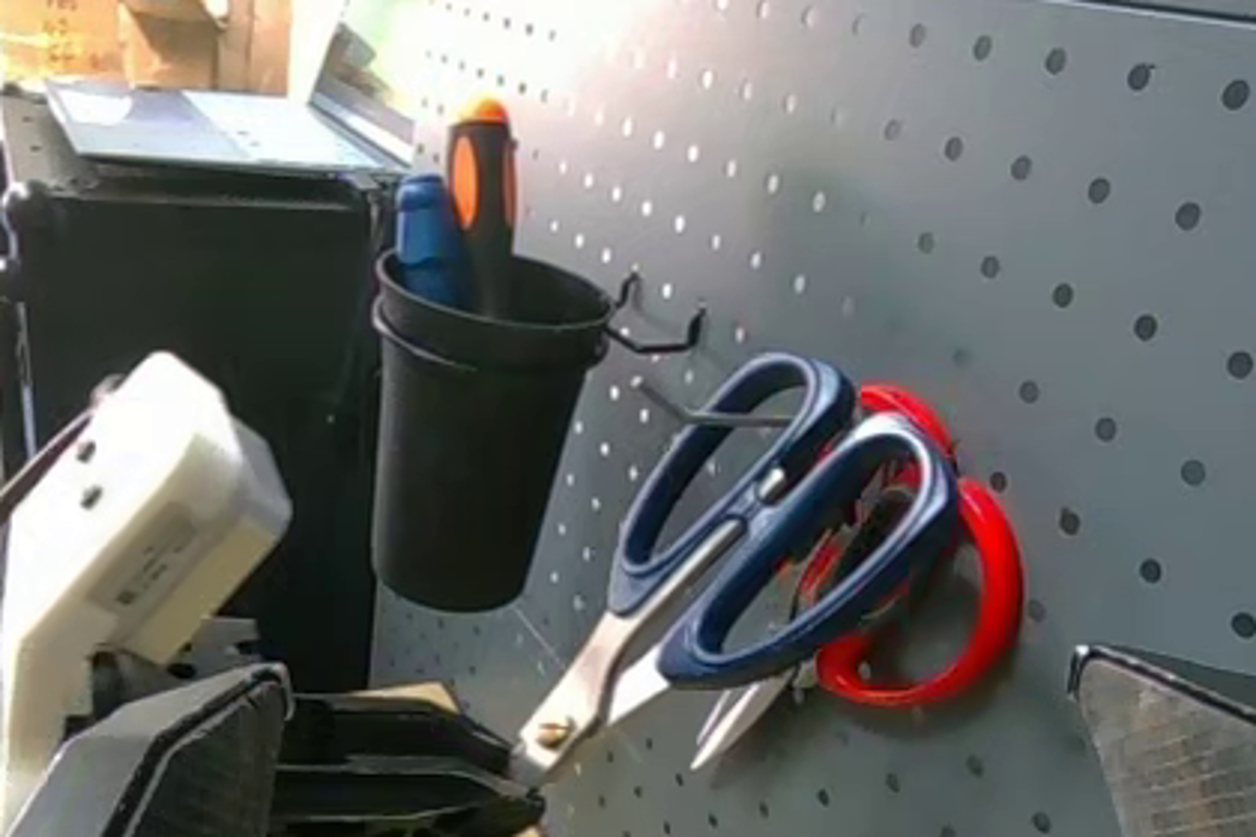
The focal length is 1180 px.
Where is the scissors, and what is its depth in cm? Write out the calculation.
Pixel: (689, 587)
Edges: (518, 778), (884, 413)
Span in pixels = √((884 - 518)² + (778 - 413)²) = 517 px
Real span ≈ 12.6 cm
Depth = focal length × real span / span in pixels = 1180 × 12.6 / 517 = 28.8 cm
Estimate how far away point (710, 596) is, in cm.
26.4
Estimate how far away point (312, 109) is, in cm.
100.4
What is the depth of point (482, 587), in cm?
42.7
